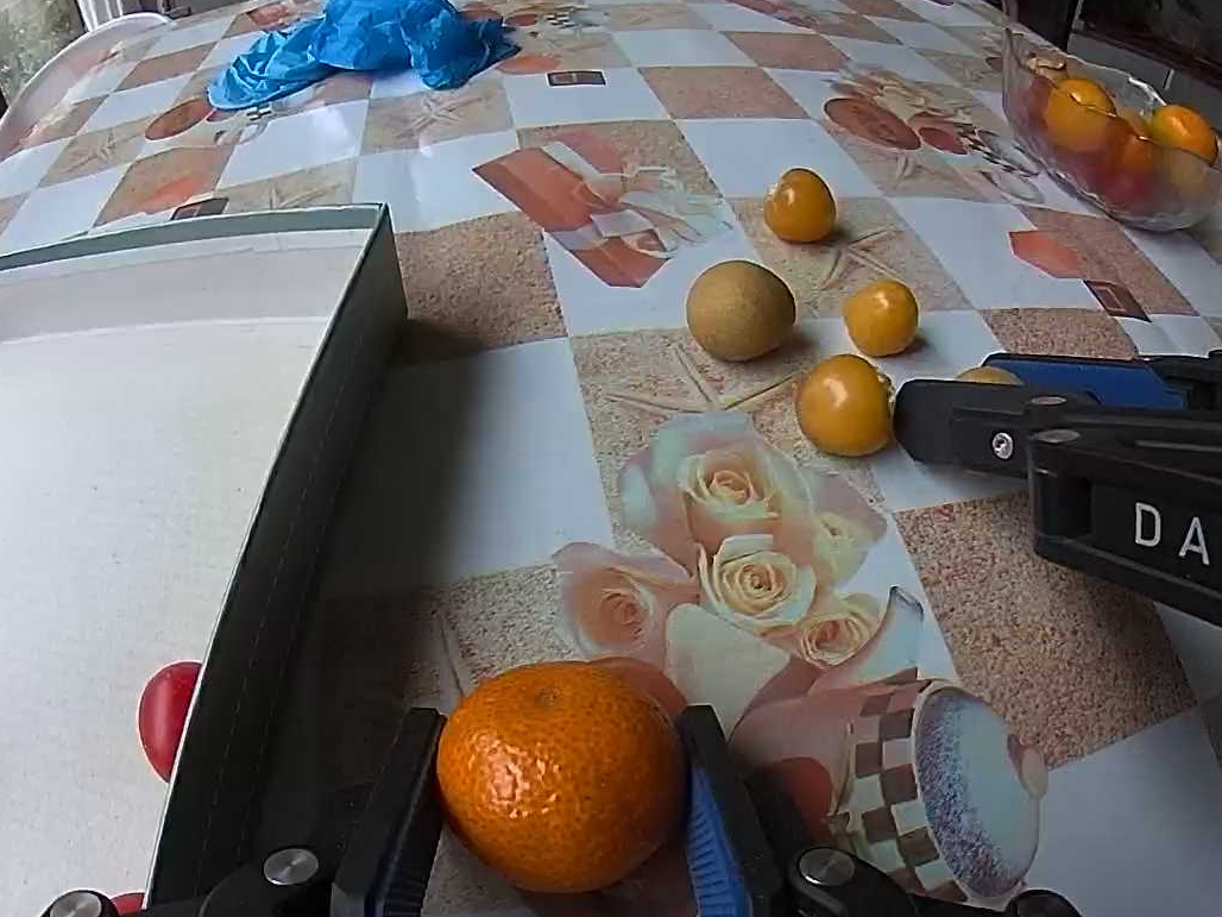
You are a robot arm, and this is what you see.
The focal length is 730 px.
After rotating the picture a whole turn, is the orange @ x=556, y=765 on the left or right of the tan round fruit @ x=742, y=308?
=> Left.
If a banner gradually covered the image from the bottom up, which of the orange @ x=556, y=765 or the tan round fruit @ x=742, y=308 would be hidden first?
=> The orange.
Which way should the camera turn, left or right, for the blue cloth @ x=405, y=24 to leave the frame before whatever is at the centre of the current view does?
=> Right.
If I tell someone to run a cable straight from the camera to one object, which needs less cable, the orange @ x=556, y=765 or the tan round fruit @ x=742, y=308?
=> The orange.
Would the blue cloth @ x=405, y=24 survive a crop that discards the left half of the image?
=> No.
